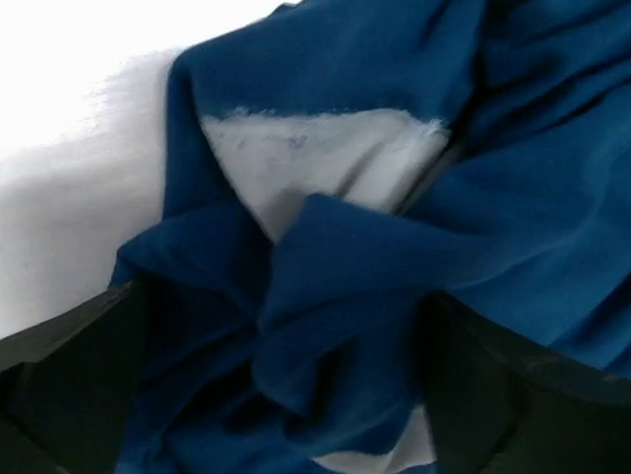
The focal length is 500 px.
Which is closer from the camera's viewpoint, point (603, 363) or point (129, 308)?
point (129, 308)

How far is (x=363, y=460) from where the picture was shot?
136 millimetres

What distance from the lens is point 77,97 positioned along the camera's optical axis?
5.06 inches

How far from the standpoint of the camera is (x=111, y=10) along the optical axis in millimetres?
125

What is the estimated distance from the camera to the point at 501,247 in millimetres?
117

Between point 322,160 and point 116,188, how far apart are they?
6.1 cm

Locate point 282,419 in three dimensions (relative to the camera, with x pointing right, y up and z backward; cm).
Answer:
(-1.0, -5.4, -15.0)

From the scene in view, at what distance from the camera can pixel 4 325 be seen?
141 mm

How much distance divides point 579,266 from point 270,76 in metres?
0.112

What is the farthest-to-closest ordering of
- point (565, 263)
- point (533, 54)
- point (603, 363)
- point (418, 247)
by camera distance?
point (603, 363) → point (565, 263) → point (533, 54) → point (418, 247)

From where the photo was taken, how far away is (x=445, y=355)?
88mm

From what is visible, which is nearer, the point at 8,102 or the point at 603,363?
the point at 8,102

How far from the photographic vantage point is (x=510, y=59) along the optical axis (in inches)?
5.31

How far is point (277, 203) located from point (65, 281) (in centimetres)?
7.2

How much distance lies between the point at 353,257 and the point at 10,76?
0.320ft

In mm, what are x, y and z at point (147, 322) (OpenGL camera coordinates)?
(-35, -18, -104)

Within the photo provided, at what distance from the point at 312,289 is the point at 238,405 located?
0.200 ft

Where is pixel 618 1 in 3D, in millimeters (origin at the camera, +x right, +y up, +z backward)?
(79, 61, -132)

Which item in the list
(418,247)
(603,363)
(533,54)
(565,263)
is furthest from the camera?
(603,363)

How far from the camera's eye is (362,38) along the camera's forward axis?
117 millimetres

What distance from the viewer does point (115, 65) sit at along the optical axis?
0.129 m

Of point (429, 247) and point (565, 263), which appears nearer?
point (429, 247)
